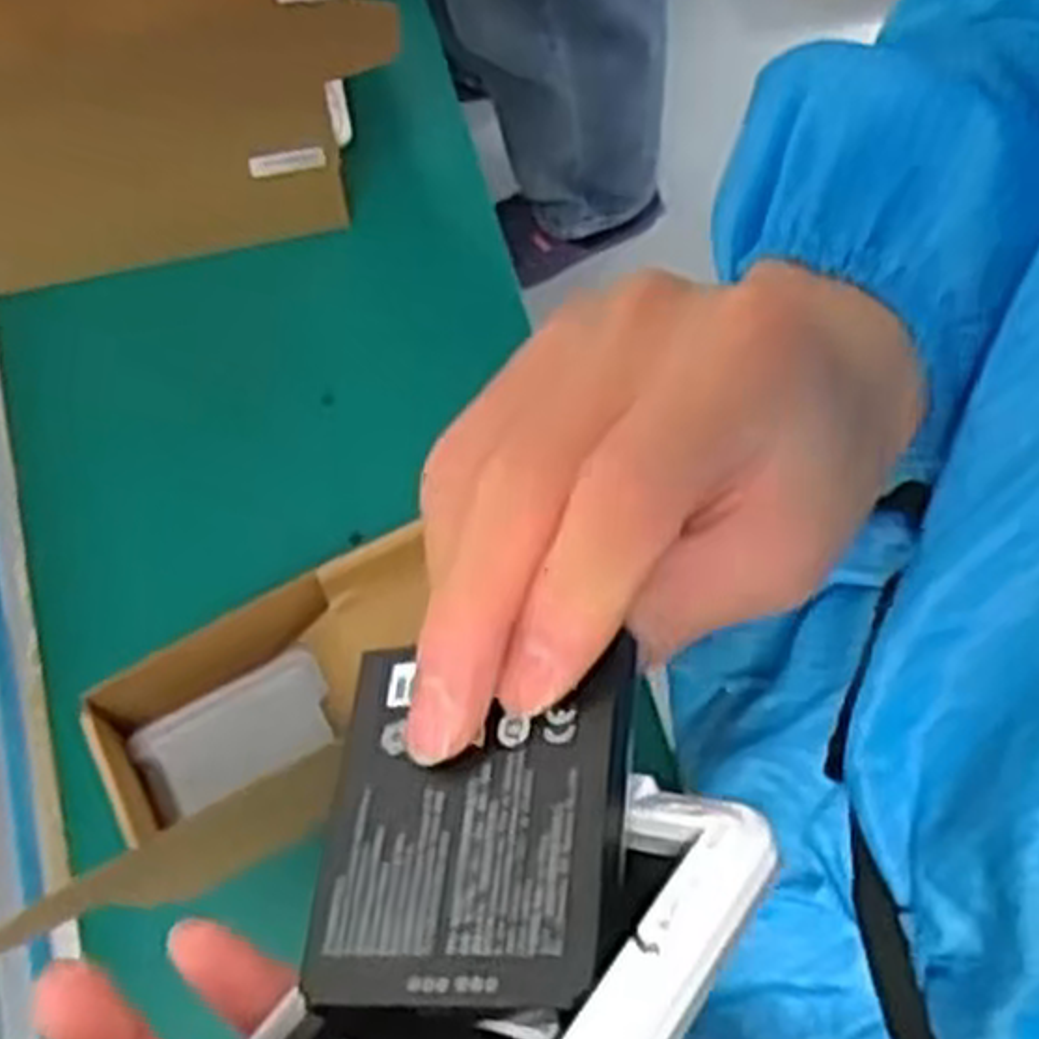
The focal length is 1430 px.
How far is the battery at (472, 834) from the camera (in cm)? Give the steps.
Opposite edges: (410, 654), (410, 1014)
Actual size ≈ 7.1 cm
Size in the image = 1014 - 654 = 360 px
Distance = focal length × actual size / size in the image = 1430 × 7.1 / 360 = 28.2 cm
